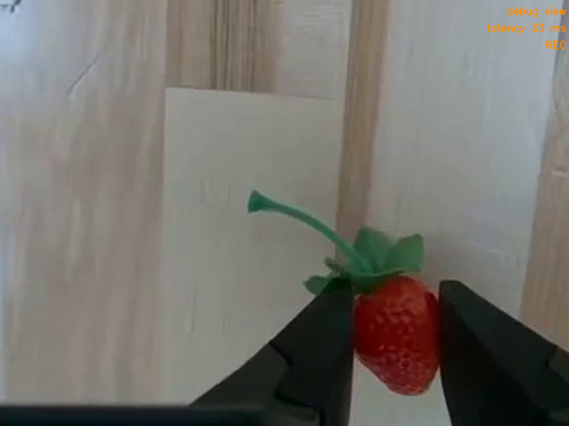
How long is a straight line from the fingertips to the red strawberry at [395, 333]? Approximately 1.0 centimeters
